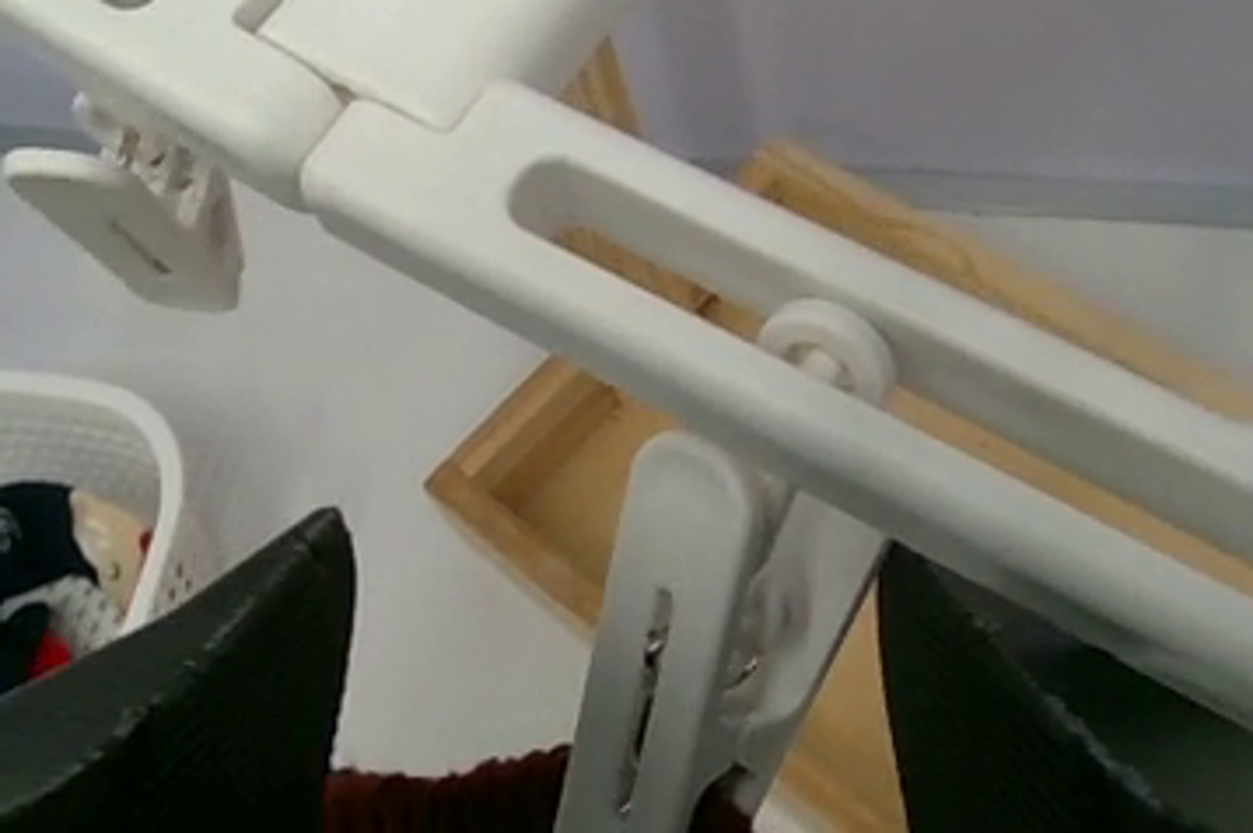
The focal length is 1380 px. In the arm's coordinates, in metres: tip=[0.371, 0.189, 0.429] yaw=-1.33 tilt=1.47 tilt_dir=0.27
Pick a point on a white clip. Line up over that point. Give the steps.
White clip: at (666, 736)
Where the gripper would land: (609, 549)
Offset right in the picture ~ 0.008 m
Offset up in the picture ~ -0.025 m
Picture right, in the arm's axes = (cos(yaw), sin(yaw)) = (cos(-1.33), sin(-1.33)) = (0.238, -0.971)
Picture up, in the arm's axes = (-sin(yaw), cos(yaw)) = (0.971, 0.238)
Move = offset right * picture right + offset up * picture up = 0.008 * (0.238, -0.971) + (-0.025) * (0.971, 0.238) = (-0.022, -0.014) m
New position = tip + move = (0.371, 0.189) + (-0.022, -0.014) = (0.349, 0.175) m
Length of the move = sqrt((-0.022)**2 + (-0.014)**2) = 0.026 m
Lined up before moving (within 0.02 m)? 0.026 >= 0.02, so no
